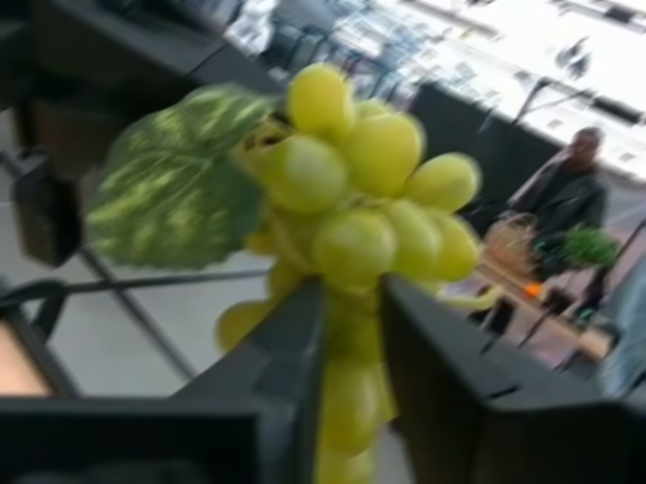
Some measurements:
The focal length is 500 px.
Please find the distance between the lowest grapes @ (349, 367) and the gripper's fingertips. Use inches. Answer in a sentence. The lowest grapes @ (349, 367) lies roughly 0.7 inches from the fingertips.
